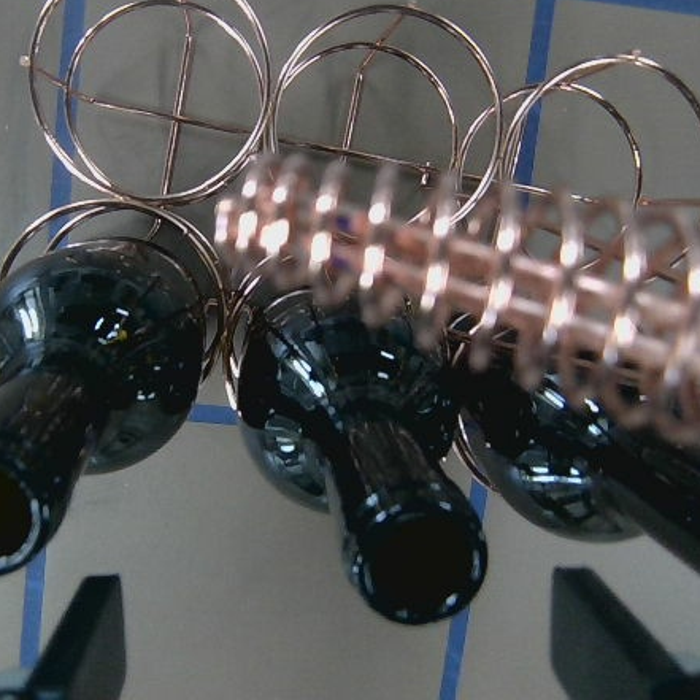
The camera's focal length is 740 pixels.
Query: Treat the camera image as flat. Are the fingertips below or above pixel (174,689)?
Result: above
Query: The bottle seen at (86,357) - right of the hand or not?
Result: no
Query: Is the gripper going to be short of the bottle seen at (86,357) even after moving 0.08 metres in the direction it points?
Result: no
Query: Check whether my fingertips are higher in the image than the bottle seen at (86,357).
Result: no
